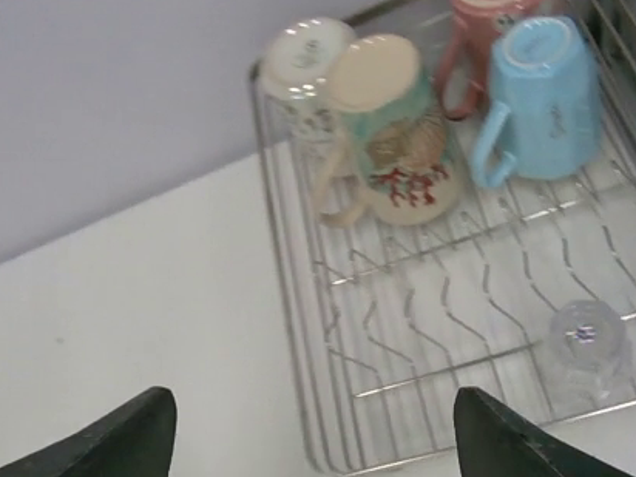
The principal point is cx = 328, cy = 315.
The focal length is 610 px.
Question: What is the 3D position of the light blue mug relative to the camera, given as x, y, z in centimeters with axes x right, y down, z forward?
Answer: (16.1, -14.4, 45.4)

